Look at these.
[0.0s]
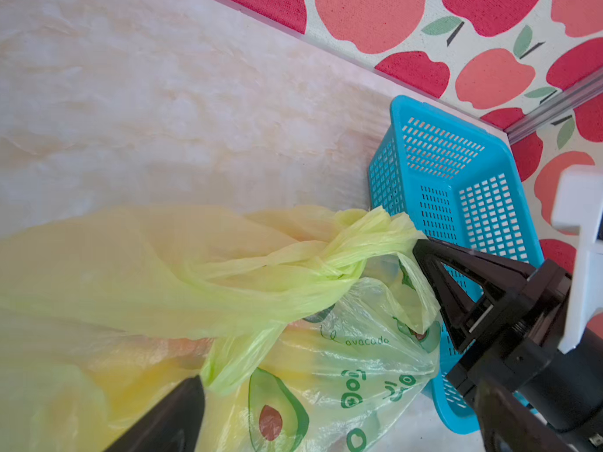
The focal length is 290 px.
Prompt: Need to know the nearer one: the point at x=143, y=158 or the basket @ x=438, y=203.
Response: the point at x=143, y=158

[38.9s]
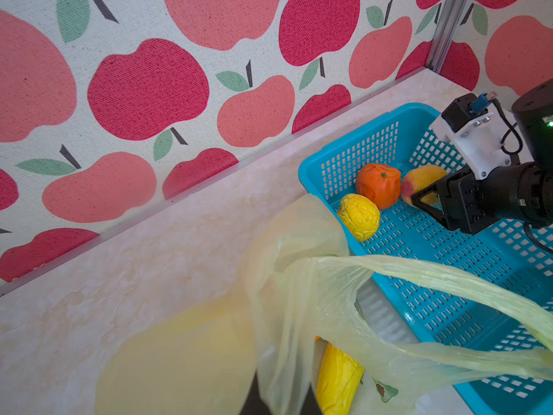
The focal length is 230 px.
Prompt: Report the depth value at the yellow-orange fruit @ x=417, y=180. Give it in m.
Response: 0.354m

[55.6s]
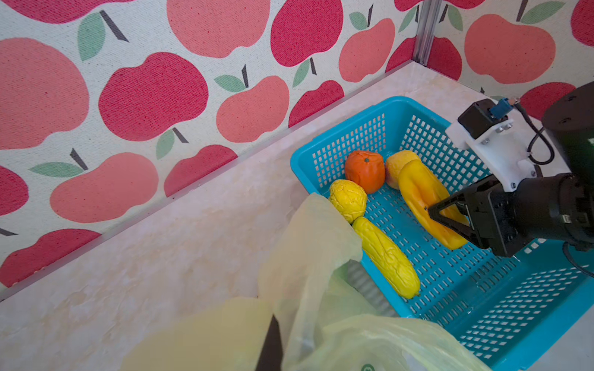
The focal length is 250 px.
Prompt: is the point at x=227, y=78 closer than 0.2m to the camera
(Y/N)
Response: N

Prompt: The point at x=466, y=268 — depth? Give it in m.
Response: 0.395m

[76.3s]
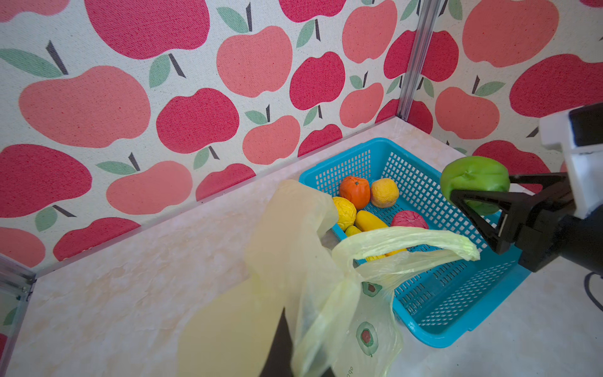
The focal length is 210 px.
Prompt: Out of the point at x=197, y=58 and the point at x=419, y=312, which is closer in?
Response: the point at x=419, y=312

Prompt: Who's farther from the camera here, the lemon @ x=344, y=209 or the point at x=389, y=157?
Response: the point at x=389, y=157

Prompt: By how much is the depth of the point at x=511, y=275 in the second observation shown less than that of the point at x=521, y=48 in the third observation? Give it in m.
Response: 0.220m

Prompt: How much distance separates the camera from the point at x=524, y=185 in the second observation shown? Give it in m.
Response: 0.223m

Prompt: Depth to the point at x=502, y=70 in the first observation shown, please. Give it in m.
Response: 0.570m

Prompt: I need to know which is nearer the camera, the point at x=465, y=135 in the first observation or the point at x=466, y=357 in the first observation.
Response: the point at x=466, y=357 in the first observation

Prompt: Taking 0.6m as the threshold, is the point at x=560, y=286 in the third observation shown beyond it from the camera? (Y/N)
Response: N

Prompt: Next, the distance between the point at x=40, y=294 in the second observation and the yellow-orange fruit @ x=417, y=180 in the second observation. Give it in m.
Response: 0.685m

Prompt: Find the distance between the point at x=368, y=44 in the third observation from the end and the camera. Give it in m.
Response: 0.526m

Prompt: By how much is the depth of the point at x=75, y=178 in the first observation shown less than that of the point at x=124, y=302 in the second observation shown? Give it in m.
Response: 0.122m

